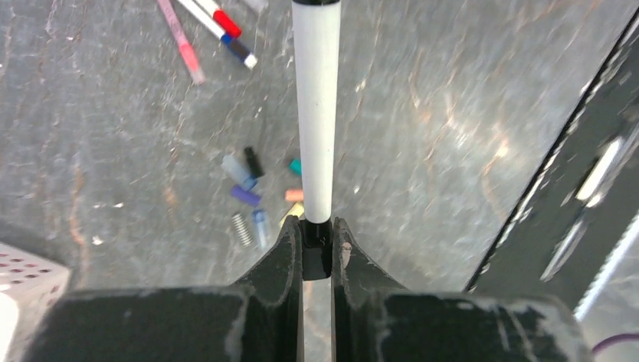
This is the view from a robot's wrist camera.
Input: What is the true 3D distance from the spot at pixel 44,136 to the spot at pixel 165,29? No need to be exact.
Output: 172 mm.
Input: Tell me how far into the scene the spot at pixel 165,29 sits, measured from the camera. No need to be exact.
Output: 341 mm.
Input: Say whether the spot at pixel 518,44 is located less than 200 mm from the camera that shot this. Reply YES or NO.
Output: NO.
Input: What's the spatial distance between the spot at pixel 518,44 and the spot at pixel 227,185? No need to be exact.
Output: 339 mm.
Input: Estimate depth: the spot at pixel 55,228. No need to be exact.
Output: 362 mm.
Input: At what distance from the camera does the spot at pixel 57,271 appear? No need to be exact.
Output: 348 mm.
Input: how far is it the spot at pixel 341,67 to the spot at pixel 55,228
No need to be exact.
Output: 355 mm.
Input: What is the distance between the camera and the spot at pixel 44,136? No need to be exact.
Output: 352 mm.
